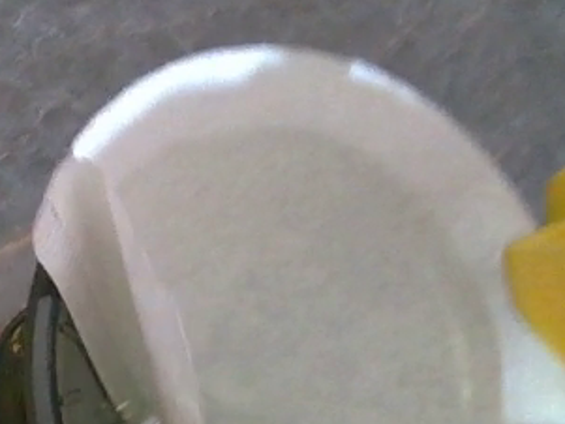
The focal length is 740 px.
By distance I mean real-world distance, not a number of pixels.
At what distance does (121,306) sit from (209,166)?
0.122ft

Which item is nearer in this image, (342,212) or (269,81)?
(269,81)

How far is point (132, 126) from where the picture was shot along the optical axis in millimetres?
117

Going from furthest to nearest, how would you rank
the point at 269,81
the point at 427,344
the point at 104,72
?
1. the point at 104,72
2. the point at 427,344
3. the point at 269,81

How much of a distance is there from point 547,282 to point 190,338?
0.078 metres

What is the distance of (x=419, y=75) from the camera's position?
44.4cm

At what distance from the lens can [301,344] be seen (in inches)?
6.76

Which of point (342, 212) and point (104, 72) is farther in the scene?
point (104, 72)

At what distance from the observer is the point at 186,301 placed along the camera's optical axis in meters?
0.163

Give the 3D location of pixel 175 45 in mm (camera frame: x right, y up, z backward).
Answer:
(-52, 78, -358)

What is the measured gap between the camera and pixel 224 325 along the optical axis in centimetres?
17.1

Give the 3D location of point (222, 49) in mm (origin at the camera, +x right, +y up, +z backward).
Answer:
(-30, 79, -372)

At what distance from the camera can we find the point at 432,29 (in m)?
0.467

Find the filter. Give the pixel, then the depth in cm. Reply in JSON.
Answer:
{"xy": [321, 331], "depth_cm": 17.0}

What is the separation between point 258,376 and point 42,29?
0.214m

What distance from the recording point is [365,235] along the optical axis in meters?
0.163

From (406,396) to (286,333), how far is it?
30mm

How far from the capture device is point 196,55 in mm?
362
